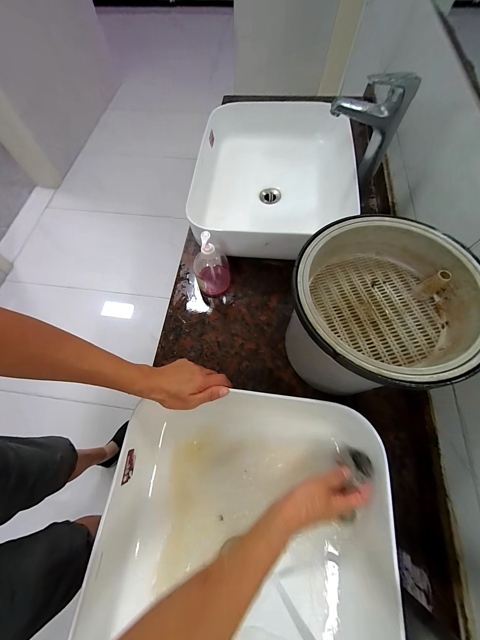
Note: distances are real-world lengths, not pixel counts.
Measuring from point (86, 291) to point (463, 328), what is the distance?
162.7 cm

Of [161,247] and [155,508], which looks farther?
[161,247]

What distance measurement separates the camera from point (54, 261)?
182.7 cm

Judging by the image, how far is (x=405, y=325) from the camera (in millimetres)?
408

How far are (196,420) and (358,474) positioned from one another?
27.7cm

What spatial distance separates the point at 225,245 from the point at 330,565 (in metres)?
0.606

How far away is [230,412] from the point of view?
494mm

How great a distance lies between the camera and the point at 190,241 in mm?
711

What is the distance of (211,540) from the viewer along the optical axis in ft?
1.322

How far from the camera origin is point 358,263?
454mm

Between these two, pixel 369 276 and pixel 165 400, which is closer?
pixel 165 400

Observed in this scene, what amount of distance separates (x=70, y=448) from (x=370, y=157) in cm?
113.4

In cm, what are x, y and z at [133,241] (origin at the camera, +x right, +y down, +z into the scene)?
(-79.7, -58.0, 183.1)

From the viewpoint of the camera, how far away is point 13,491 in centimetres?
49.6

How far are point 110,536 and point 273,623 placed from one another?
0.274 m

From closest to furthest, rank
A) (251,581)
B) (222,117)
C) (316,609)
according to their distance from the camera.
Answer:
1. (251,581)
2. (316,609)
3. (222,117)

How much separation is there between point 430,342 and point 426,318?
4.1cm

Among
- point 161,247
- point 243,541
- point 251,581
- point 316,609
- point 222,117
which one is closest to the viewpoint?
point 251,581

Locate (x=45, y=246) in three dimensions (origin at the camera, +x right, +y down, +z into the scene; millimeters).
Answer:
(-1430, -539, 1775)

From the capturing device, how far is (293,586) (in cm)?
39.7

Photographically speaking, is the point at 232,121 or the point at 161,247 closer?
the point at 232,121

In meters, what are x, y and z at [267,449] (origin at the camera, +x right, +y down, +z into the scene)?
(0.048, 0.235, 0.466)

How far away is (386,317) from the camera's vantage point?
16.22 inches
